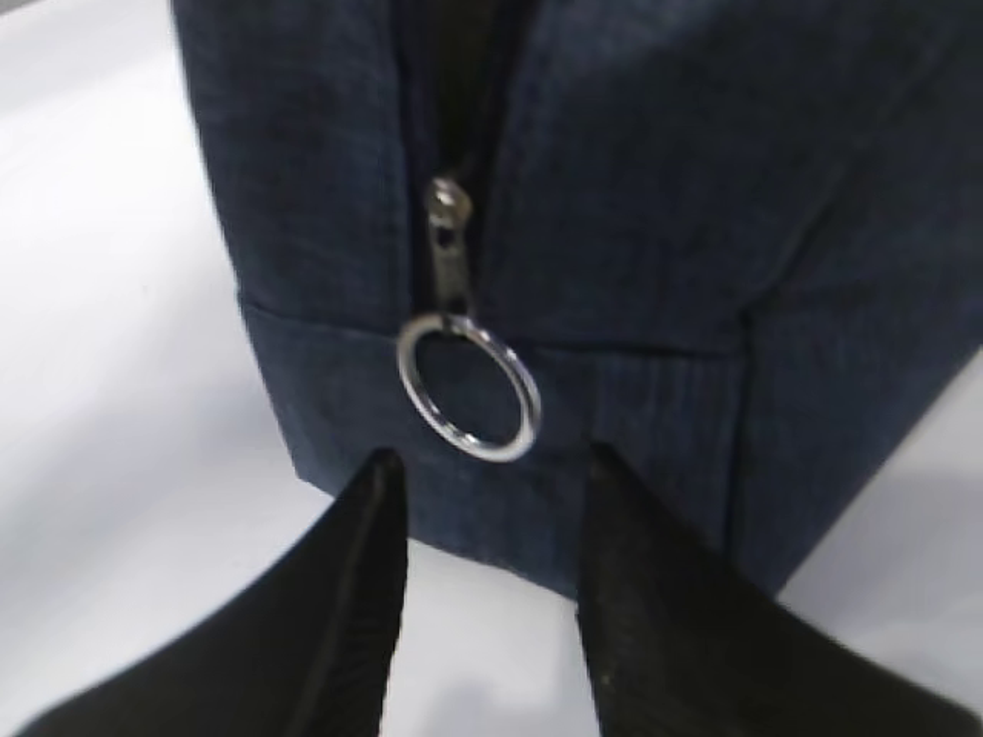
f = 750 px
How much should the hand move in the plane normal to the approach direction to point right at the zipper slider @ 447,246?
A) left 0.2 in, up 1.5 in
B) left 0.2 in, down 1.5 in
A) left 0.2 in, up 1.5 in

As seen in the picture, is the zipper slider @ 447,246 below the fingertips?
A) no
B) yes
A) no

